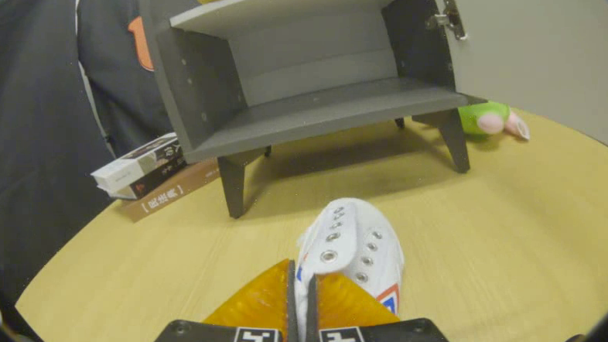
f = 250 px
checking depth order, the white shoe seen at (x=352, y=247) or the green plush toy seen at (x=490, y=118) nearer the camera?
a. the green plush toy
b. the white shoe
b. the white shoe

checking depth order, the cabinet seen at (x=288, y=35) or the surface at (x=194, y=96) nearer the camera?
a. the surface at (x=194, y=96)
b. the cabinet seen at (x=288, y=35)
a. the surface at (x=194, y=96)

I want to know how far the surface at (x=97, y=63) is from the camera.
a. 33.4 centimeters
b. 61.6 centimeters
b. 61.6 centimeters

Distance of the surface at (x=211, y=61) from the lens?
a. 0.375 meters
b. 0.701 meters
a. 0.375 meters

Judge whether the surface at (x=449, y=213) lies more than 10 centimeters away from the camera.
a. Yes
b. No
a. Yes

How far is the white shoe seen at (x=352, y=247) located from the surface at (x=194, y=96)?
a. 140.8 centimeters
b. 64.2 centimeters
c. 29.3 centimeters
c. 29.3 centimeters

